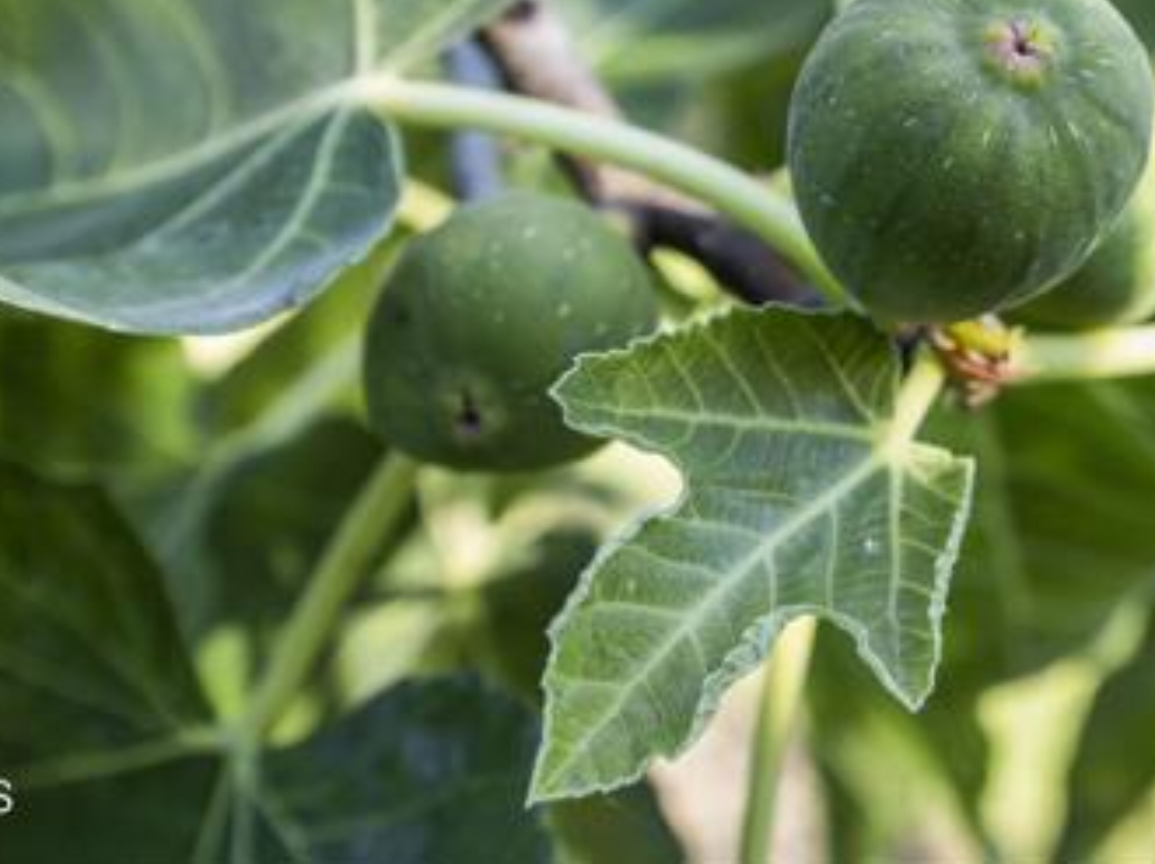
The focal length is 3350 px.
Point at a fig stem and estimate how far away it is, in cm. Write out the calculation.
Location: (610, 152)
Opposite edges: (362, 82), (841, 288)
Size in the image = sqrt((841 - 362)**2 + (288 - 82)**2) = 521 px
Real size ~ 5.7 cm
Depth = focal length * real size / size in the image = 3350 * 5.7 / 521 = 36.7 cm
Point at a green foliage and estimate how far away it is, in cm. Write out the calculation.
Location: (747, 533)
Opposite edges: (544, 799), (883, 341)
Size in the image = sqrt((883 - 544)**2 + (799 - 341)**2) = 570 px
Real size ~ 5.6 cm
Depth = focal length * real size / size in the image = 3350 * 5.6 / 570 = 32.9 cm
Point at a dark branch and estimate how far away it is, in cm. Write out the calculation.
Location: (607, 187)
Opposite edges: (495, 22), (761, 302)
Size in the image = sqrt((761 - 495)**2 + (302 - 22)**2) = 386 px
Real size ~ 4.5 cm
Depth = focal length * real size / size in the image = 3350 * 4.5 / 386 = 39.1 cm
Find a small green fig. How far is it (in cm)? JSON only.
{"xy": [967, 134], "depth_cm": 32.0}
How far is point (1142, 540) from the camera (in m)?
0.470
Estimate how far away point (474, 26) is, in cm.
40.0
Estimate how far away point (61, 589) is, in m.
0.396
